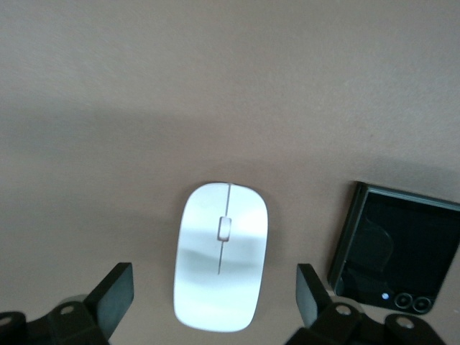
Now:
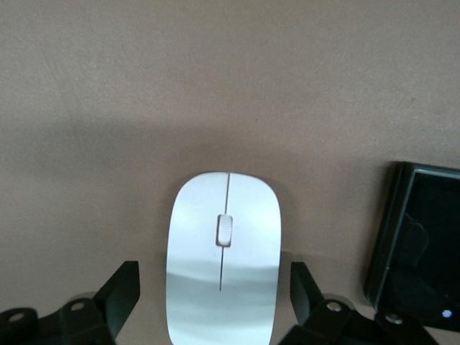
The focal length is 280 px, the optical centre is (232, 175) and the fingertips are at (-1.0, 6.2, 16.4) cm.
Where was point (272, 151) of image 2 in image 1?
[263, 168]
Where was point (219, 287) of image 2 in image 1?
[218, 272]
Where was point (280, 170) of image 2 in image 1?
[269, 183]
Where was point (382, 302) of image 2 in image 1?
[339, 287]
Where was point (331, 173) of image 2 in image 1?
[308, 187]
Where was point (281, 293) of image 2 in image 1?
[264, 277]
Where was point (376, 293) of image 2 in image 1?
[336, 280]
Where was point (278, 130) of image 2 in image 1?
[269, 152]
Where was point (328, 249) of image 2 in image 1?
[302, 245]
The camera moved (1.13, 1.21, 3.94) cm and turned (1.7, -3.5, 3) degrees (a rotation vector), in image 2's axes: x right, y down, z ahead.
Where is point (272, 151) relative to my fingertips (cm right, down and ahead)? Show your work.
Same point in image 1: (263, 168)
Lens distortion: small
Without the rotation = (263, 168) rotated by (-1.7, 3.5, -3) degrees = (280, 174)
Parallax in y = 174 - 151 = 23 px
Pixels from centre = 174 - 175 = -1 px
Depth = (focal length * move down - pixels from centre * move ahead) / parallax = (280 * 1.21 - (-1) * 3.94) / 23 = (338.8 - (-3.94)) / 23 = 342.74 / 23 = 14.9 cm
Right of the camera = (x - centre x) * depth / focal length = (272 - 232) * 14.9 / 280 = 2.1 cm
Down from the camera = (y - centre y) * depth / focal length = (151 - 175) * 14.9 / 280 = -1.3 cm
From the fingertips = (right, down, depth) - fingertips = (2.1, -1.3, 14.9) - (-1.0, 6.2, 16.4) = (3.1, -7.5, -1.5) cm
Between the fingers? no
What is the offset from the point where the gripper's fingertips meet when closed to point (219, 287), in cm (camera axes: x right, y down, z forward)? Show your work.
Same point in image 1: (218, 272)
Lens distortion: small
Without the rotation = (218, 272) rotated by (-1.7, 3.5, -3) degrees = (240, 281)
Parallax in x = 240 - 219 = 21 px
Pixels from centre = 240 - 232 = 8 px
Depth = (focal length * move right - pixels from centre * move ahead) / parallax = (280 * 1.13 - 8 * 3.94) / 21 = (316.4 - 31.52) / 21 = 284.88 / 21 = 13.6 cm
Right of the camera = (x - centre x) * depth / focal length = (219 - 232) * 13.6 / 280 = -0.6 cm
Down from the camera = (y - centre y) * depth / focal length = (287 - 175) * 13.6 / 280 = 5.4 cm
From the fingertips = (right, down, depth) - fingertips = (-0.6, 5.4, 13.6) - (-1.0, 6.2, 16.4) = (0.4, -0.8, -2.8) cm
Between the fingers? maybe
